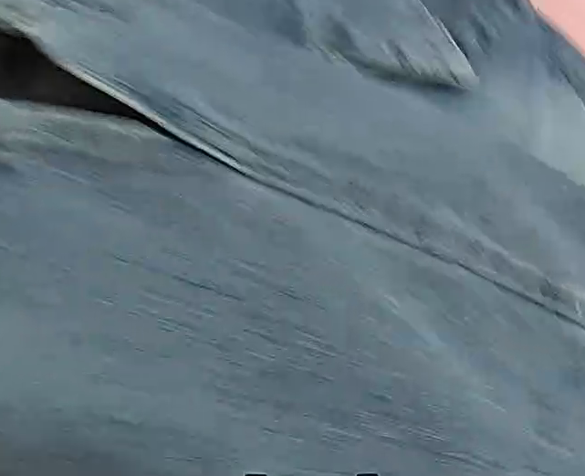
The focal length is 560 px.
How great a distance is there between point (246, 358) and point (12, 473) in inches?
2.16

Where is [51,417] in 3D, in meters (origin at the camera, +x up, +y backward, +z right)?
(-0.034, -0.101, -0.048)

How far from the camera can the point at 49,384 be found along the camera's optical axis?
10.2 centimetres

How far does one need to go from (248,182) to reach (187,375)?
0.05 metres

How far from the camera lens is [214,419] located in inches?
4.28

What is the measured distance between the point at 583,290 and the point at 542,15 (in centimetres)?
13.8

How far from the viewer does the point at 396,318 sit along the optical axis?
0.415ft

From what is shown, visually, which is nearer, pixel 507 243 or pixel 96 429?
pixel 96 429

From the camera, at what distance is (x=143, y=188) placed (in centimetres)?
13.3

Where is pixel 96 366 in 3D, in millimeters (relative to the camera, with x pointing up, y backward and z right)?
(-25, -105, -39)

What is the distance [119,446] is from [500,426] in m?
0.09

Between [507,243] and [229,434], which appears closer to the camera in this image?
[229,434]

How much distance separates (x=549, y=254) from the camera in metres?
0.15

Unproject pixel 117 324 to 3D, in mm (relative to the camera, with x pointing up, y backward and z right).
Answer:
(-17, -111, -36)

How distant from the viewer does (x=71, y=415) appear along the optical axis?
0.10m

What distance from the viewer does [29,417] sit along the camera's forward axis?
99 millimetres

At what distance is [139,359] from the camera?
108mm

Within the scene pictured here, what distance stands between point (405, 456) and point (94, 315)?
75 mm

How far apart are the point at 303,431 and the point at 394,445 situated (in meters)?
0.02

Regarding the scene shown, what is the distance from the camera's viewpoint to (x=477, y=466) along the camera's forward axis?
122 millimetres
